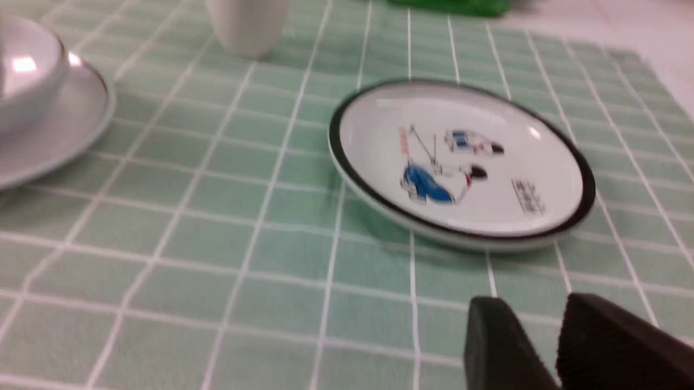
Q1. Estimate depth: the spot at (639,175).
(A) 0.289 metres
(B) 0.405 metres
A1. (B)

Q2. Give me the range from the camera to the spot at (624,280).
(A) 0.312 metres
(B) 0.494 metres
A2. (A)

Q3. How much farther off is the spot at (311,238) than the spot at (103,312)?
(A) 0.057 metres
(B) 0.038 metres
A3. (A)

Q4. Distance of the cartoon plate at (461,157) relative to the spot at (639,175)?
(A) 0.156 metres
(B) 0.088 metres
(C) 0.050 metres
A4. (A)

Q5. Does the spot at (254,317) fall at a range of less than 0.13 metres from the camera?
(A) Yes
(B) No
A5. (B)

